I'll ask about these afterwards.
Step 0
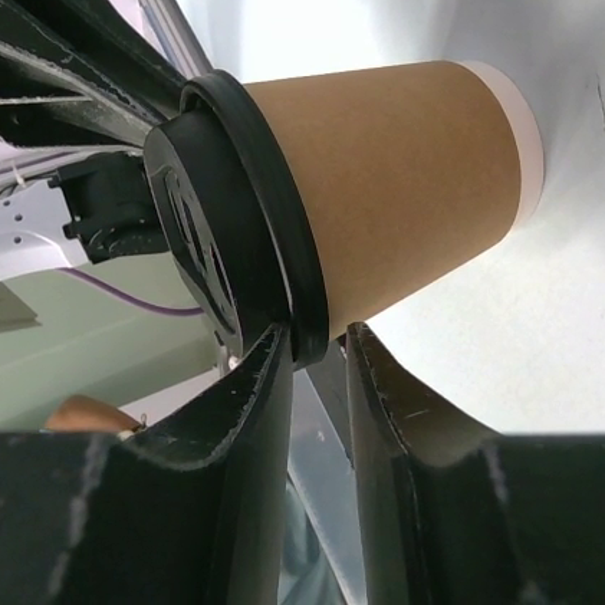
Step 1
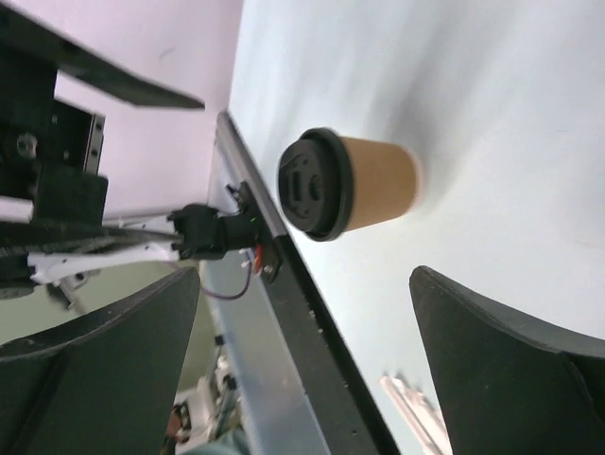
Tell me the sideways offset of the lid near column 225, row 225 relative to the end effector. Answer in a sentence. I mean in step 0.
The TCP must translate sideways to align with the lid near column 225, row 225, by 2.1 cm to the left.

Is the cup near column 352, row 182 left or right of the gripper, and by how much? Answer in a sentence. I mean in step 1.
The left/right gap between the gripper fingers and the cup near column 352, row 182 measures 3.3 cm to the right.

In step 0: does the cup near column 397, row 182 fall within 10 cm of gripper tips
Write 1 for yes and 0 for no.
1

